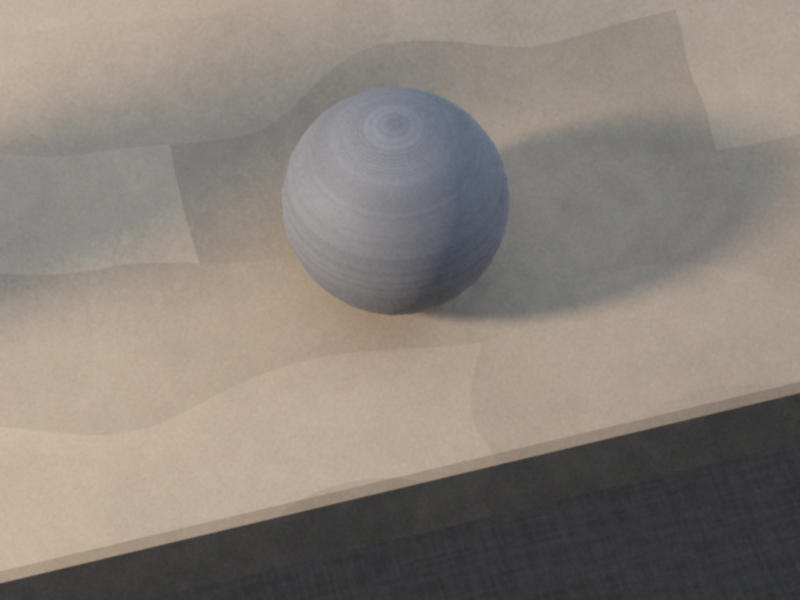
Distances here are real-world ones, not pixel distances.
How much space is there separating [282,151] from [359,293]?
0.254 ft

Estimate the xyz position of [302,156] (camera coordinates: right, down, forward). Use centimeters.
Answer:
(-2.4, -3.5, 38.3)

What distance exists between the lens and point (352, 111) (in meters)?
0.380

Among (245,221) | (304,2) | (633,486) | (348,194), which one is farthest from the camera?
(633,486)

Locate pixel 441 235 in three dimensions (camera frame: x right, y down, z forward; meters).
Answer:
(0.010, -0.015, 0.372)

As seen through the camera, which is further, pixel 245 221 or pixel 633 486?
pixel 633 486

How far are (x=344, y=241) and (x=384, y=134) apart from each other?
0.027 metres

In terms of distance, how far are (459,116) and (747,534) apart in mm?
861

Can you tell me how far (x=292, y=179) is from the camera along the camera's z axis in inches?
15.13

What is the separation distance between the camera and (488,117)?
17.76 inches

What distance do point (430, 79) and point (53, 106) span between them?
10.9 centimetres

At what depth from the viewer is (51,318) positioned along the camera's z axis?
1.354 feet

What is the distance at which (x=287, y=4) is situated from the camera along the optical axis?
0.480 metres

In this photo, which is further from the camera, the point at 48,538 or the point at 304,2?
the point at 304,2

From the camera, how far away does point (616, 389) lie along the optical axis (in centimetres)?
39.7

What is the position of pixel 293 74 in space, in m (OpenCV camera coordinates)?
(-0.031, -0.066, 0.462)

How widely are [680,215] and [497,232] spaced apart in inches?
2.69

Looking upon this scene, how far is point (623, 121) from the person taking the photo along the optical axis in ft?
1.474

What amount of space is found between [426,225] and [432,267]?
11mm

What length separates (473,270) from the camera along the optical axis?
385 mm

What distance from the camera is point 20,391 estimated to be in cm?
40.0

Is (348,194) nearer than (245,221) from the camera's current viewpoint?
Yes

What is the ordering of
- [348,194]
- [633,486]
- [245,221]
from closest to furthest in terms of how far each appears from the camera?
[348,194] < [245,221] < [633,486]
